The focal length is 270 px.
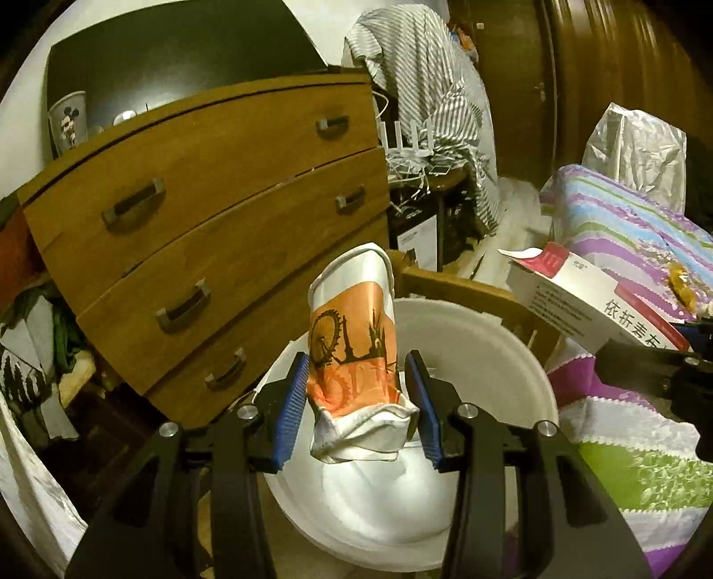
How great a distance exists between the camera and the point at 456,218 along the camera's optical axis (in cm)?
105.8

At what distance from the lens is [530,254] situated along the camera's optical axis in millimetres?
127

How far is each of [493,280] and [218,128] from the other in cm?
111.0

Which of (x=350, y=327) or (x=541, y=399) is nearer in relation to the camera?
(x=350, y=327)

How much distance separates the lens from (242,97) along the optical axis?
336 mm

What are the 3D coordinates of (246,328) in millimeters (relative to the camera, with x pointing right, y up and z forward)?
(-222, -66, 508)

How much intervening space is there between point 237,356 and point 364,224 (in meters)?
0.456

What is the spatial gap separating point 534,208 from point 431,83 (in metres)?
1.185

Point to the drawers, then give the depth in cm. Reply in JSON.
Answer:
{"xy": [201, 232], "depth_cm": 36.9}

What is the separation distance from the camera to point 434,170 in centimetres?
100.3

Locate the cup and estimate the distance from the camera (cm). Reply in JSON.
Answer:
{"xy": [352, 352], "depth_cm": 9.6}

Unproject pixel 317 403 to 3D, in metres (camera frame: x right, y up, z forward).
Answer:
(-0.014, -0.037, 0.089)

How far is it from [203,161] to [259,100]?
0.491 ft

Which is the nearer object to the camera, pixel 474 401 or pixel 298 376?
pixel 298 376

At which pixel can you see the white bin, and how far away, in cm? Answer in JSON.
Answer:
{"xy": [513, 356], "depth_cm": 21.3}

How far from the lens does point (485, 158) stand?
44.54 inches

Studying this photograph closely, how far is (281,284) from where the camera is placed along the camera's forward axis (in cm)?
54.9

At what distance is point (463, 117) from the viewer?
3.175ft

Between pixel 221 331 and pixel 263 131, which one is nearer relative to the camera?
pixel 263 131

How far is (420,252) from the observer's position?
0.956 metres
